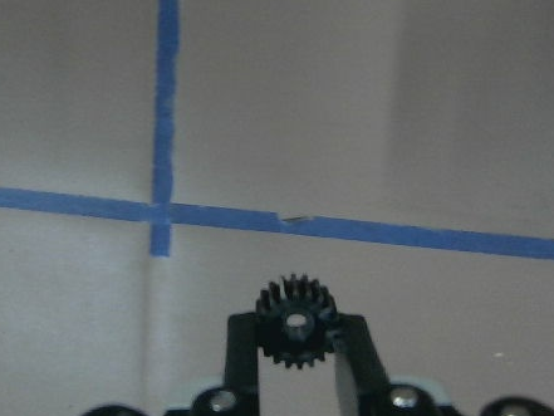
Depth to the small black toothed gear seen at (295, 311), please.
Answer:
150 millimetres
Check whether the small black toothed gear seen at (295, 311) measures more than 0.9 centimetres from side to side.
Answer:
yes
